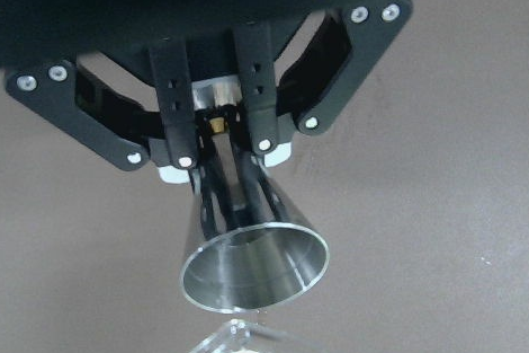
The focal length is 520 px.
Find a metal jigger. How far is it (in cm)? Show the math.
Position in the image: (257, 255)
Edges: (191, 219), (316, 233)
Size in the image = √((316 − 191)² + (233 − 219)²) = 126 px
Actual size ≈ 4.3 cm
Depth = focal length × actual size ÷ size in the image = 520 × 4.3 ÷ 126 = 17.7 cm
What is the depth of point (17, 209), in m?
0.343
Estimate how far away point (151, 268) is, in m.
0.347
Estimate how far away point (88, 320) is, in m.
0.348
